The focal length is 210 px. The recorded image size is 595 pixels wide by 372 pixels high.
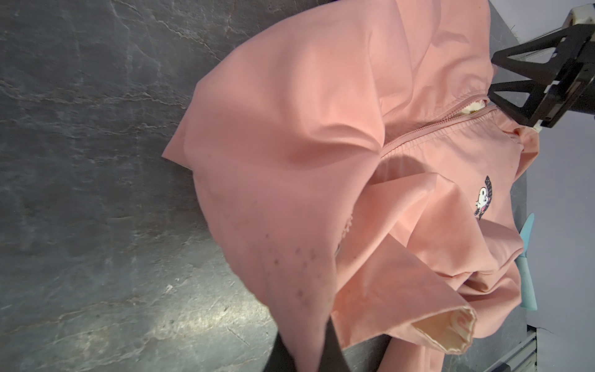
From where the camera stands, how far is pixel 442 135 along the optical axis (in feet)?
0.775

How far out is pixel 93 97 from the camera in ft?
0.421

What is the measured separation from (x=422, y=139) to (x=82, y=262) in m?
0.288

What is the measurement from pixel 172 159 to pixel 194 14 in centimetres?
10.5

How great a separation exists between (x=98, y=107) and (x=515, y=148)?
1.526 ft

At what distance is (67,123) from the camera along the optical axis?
0.122 metres

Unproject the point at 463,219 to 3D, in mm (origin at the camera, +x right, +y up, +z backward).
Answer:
(157, -33, -202)

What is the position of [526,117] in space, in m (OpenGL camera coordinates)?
(0.321, 0.087, -0.297)

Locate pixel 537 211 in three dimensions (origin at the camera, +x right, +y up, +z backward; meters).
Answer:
(0.621, -0.071, -0.548)

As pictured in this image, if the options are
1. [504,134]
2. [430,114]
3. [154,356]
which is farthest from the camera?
[504,134]

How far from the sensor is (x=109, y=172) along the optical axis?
0.131 metres

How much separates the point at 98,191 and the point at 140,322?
0.083 metres

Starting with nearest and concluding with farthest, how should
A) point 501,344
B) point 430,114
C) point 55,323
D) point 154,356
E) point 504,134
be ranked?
point 55,323
point 154,356
point 430,114
point 504,134
point 501,344

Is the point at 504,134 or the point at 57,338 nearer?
the point at 57,338

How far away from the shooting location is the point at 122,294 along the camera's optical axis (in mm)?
132

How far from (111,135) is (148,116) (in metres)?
0.024

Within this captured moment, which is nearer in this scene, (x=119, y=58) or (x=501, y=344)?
(x=119, y=58)

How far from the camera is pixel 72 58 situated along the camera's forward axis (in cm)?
12.4

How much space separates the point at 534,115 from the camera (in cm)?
29.0

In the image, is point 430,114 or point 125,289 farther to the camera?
point 430,114

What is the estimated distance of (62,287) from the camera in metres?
0.119

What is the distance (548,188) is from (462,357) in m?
0.492

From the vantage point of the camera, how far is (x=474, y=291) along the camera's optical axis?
24.5 cm
